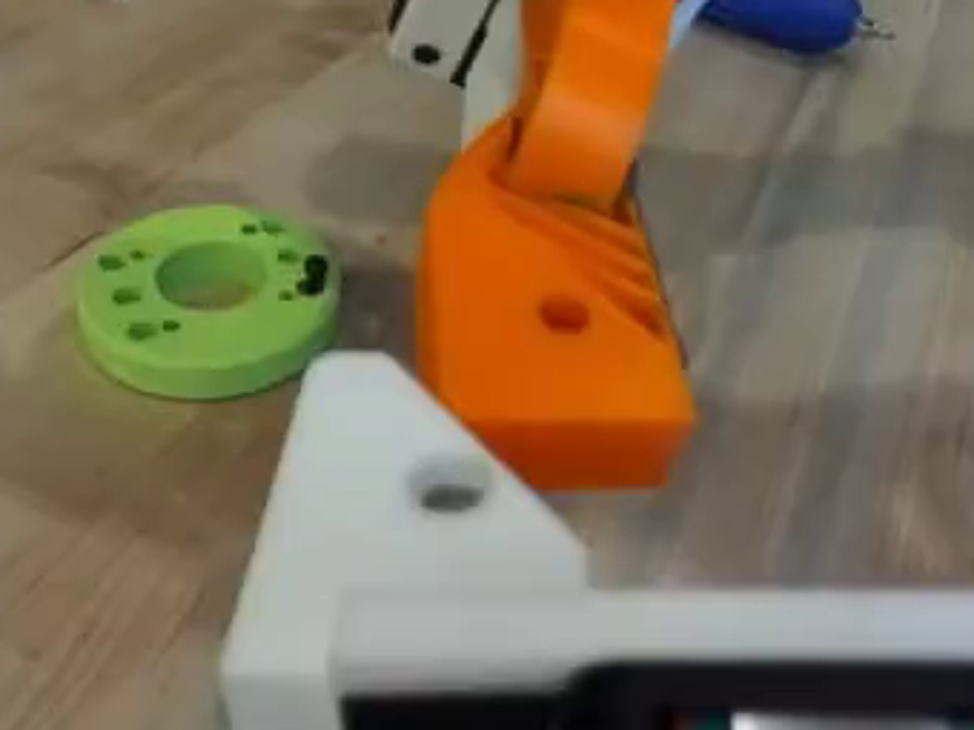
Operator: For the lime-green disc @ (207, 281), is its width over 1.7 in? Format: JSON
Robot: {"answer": true}
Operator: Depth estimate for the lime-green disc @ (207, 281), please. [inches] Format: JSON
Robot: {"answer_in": 15.3}
